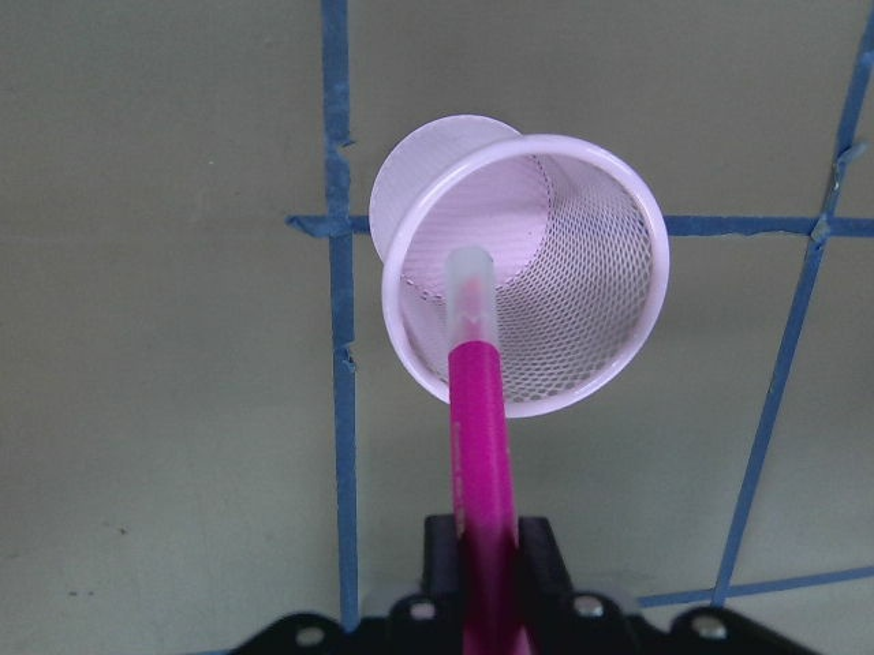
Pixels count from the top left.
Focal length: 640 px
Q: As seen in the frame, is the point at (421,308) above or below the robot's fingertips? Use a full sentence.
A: In the frame, the point at (421,308) is above the robot's fingertips.
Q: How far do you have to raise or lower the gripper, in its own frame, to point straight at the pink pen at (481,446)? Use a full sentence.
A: The gripper's vertical error to the pink pen at (481,446), expressed in its own frame, is 2.6 cm up.
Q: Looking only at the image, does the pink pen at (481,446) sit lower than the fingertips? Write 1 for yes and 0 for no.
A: 0.
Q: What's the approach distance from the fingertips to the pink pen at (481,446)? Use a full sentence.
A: The forward offset of the pink pen at (481,446) from the gripper's fingertips along the approach axis is 0.8 cm.
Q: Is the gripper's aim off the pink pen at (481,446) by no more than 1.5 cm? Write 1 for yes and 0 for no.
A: 0
